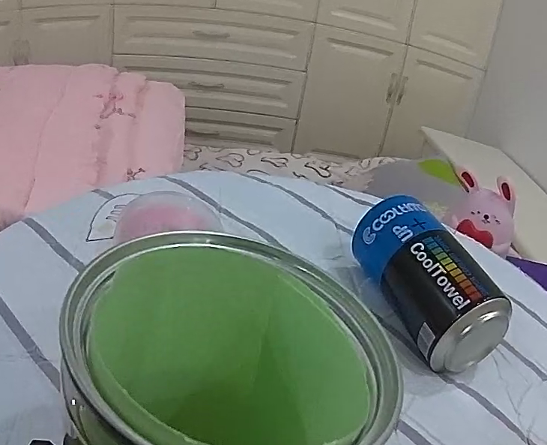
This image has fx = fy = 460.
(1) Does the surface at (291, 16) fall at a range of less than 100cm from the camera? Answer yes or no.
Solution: No
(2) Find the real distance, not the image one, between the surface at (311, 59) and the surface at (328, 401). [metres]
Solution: 1.866m
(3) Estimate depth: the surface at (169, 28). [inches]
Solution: 67.0in
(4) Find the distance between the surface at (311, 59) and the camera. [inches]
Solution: 71.7in
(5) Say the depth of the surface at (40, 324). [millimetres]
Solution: 233mm
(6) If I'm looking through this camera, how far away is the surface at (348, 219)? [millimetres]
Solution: 396mm
